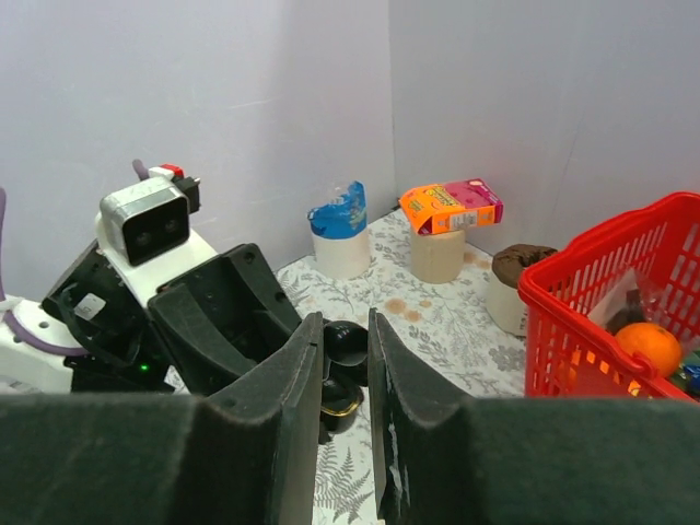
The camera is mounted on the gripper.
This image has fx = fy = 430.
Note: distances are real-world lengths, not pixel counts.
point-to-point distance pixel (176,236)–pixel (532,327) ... 40.4 cm
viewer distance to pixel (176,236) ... 26.5 cm
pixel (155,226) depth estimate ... 24.5 cm
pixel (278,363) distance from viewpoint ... 9.6 cm
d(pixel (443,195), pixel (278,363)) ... 73.9 cm
